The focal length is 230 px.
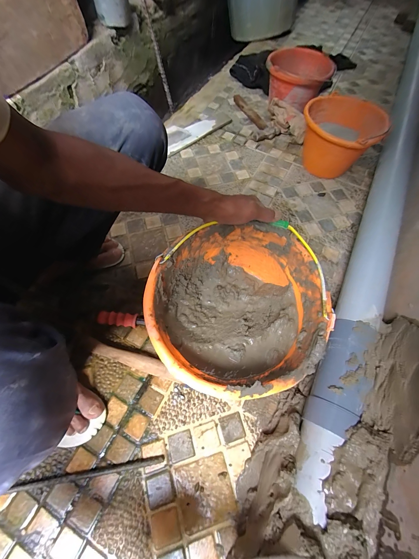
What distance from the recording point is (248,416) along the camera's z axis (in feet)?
1.551

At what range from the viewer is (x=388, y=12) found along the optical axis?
1420 millimetres

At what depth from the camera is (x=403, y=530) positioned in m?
0.286

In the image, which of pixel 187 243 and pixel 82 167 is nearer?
pixel 82 167

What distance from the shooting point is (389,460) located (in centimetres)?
34.1

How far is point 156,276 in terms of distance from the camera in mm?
375

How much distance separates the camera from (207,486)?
16.51 inches

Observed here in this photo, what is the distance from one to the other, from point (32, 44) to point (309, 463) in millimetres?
1189

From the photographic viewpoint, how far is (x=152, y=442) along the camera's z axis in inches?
17.68

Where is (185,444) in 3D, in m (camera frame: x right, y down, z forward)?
(-0.048, 0.330, 0.449)

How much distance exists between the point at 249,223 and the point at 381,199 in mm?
551

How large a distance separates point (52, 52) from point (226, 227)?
80.7cm

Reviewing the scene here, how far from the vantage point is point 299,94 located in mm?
833

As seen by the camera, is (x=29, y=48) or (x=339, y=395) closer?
(x=339, y=395)

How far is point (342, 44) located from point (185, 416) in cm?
208.1

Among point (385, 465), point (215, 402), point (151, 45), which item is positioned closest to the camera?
point (385, 465)

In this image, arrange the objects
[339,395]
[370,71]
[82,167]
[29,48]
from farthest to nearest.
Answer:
[370,71], [29,48], [339,395], [82,167]

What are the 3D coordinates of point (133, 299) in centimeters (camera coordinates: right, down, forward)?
(-19.3, 5.0, 56.8)

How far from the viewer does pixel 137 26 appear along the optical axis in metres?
0.902

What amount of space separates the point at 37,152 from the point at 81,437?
0.490m

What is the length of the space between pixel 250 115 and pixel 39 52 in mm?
712

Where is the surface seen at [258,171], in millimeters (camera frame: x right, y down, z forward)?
(176, -388, 807)

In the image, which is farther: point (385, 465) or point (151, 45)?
point (151, 45)
